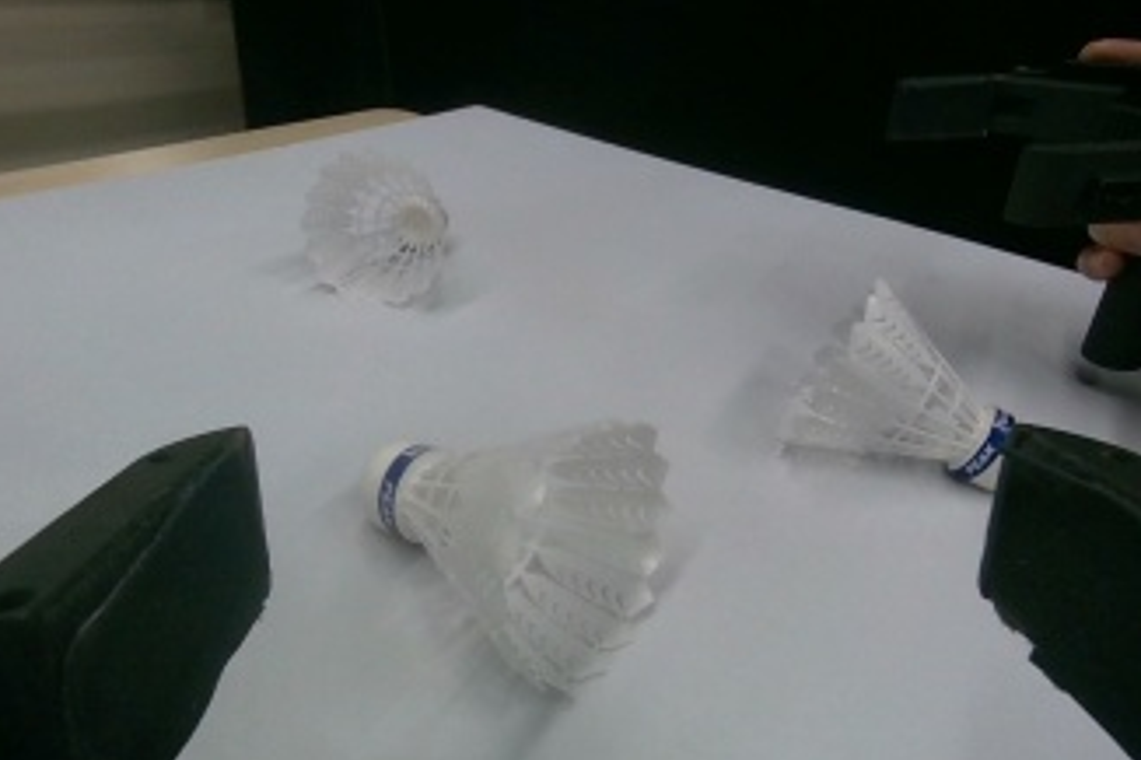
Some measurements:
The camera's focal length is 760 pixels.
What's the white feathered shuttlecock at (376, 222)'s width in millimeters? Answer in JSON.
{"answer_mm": 66}
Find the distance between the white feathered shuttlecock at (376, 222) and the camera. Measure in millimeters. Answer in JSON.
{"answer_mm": 352}
